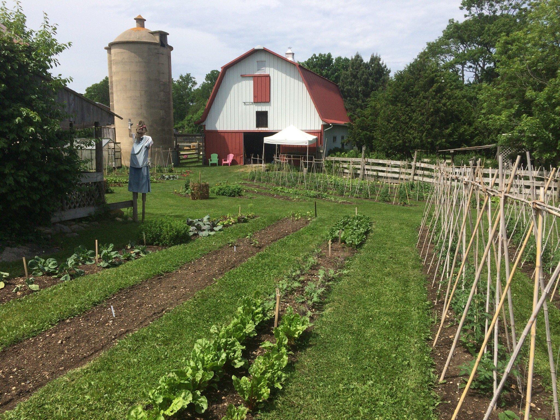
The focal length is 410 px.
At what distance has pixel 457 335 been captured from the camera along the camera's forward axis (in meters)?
4.09

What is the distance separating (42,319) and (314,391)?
3608 mm

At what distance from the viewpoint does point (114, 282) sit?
257 inches

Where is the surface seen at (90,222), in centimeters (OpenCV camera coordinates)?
(-471, 32, 1023)

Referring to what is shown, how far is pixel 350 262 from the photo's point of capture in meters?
7.95

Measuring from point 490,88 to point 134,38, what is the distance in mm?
20873

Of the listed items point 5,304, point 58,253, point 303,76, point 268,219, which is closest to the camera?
point 5,304

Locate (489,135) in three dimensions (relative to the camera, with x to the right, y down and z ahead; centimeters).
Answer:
(1171, -417, 2298)

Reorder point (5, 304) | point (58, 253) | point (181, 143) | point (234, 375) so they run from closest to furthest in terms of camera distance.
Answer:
1. point (234, 375)
2. point (5, 304)
3. point (58, 253)
4. point (181, 143)

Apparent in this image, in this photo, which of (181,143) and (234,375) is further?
(181,143)

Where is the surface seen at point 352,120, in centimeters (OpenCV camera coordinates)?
(599, -737, 3391)

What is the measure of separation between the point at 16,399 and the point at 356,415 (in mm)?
3160

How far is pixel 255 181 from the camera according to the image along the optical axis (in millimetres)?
21203

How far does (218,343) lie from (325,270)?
3516 mm

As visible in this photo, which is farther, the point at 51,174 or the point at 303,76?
the point at 303,76

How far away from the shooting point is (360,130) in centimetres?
2761

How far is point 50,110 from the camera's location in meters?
8.34

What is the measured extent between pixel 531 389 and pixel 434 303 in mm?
2601

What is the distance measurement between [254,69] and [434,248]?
72.5 ft

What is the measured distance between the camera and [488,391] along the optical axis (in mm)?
3881

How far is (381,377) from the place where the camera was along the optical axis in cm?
423

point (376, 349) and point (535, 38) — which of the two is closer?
point (376, 349)

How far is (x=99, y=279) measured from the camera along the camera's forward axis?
668 cm
